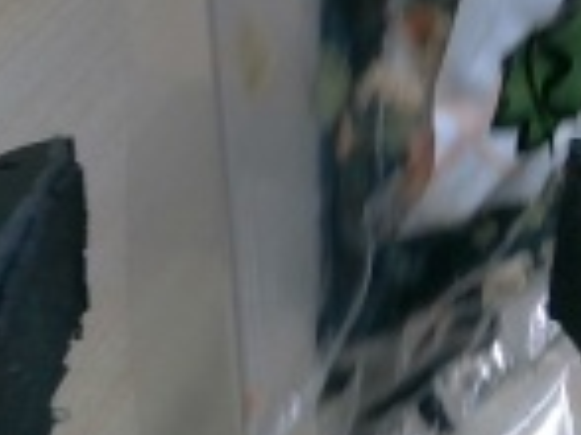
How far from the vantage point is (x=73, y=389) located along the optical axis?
14.9 centimetres

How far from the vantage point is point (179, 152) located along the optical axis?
180mm

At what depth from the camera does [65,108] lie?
17.7cm

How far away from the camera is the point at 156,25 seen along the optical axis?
19.5cm

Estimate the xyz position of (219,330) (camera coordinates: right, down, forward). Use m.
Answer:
(-0.014, 0.021, 0.162)

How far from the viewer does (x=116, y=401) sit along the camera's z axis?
0.150 meters

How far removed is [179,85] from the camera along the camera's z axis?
18.8cm

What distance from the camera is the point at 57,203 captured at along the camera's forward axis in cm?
9.3

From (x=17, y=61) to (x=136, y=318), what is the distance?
0.064 meters

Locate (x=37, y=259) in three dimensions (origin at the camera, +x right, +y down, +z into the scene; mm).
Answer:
(-25, 4, 85)

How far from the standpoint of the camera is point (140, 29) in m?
0.193

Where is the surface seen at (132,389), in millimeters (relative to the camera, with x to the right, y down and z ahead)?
(-28, 30, 152)

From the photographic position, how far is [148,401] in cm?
15.1
